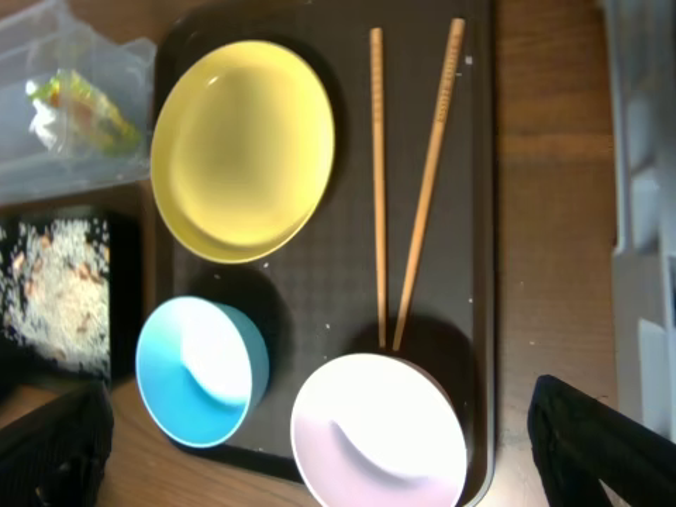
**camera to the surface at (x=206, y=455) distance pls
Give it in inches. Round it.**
16

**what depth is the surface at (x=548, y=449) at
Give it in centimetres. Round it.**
10

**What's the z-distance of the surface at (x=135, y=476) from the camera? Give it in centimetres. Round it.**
45

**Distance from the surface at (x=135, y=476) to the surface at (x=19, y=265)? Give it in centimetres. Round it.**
28

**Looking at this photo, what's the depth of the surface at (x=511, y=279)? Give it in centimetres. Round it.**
31

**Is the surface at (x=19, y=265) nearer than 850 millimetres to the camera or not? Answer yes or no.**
Yes

